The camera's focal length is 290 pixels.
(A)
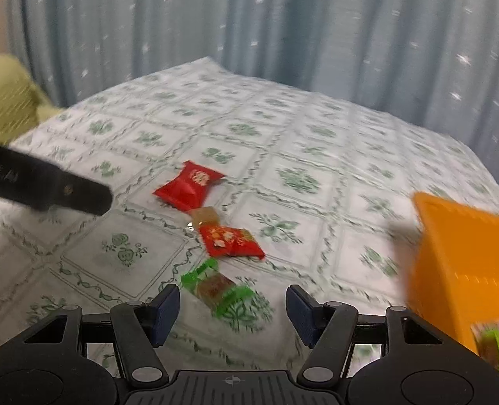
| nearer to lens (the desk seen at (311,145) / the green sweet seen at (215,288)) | the green sweet |
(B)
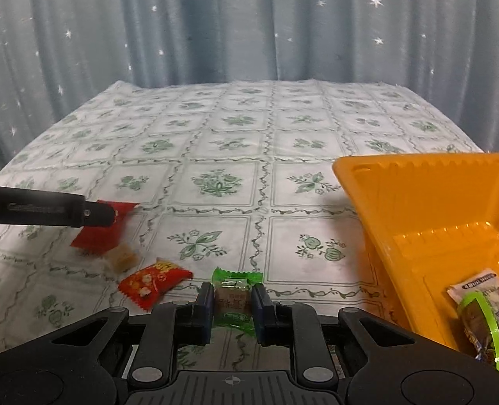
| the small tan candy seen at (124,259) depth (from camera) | 8.5in |
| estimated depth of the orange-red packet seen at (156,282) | 7.5in |
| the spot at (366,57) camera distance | 24.5in |
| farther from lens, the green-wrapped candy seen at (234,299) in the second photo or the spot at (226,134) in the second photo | the spot at (226,134) in the second photo |
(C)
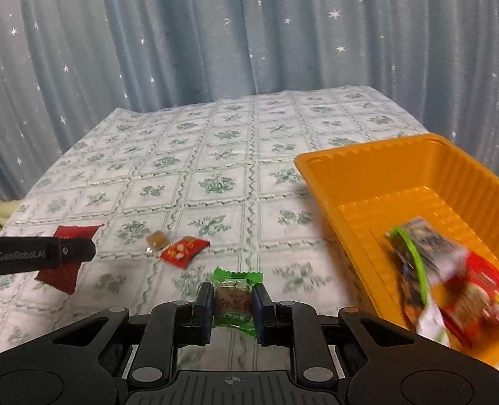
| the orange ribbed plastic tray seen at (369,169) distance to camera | 12.9in |
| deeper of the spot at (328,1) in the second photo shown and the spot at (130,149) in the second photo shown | the spot at (328,1) in the second photo shown |
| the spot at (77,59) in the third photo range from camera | 28.7in |
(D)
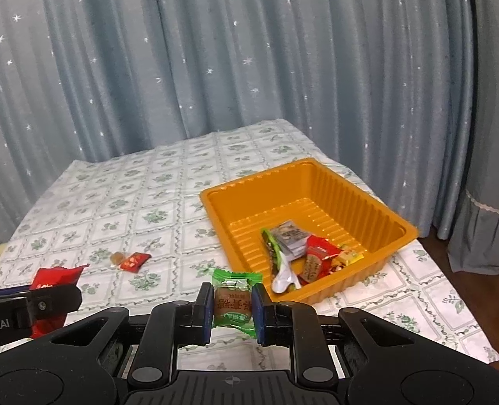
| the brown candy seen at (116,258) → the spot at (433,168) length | 53.7in |
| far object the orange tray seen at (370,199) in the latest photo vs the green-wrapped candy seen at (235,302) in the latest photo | the orange tray |
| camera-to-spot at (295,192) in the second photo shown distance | 11.1in |
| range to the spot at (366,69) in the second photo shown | 25.3in |
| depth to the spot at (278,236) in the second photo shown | 9.4in |
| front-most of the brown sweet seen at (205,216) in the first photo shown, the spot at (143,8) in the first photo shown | the brown sweet seen at (205,216) in the first photo shown |
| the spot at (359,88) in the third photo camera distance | 28.7in |
